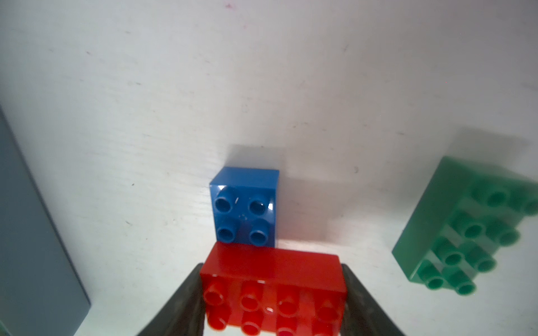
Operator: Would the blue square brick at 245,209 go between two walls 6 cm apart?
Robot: yes
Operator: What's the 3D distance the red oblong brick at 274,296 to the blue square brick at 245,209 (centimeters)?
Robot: roughly 3.6 cm
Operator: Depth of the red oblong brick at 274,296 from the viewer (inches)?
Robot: I'd estimate 3.1 in.
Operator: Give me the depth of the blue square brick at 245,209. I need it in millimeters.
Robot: Close to 88 mm.
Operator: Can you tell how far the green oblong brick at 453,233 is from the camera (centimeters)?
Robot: The depth is 9.1 cm.
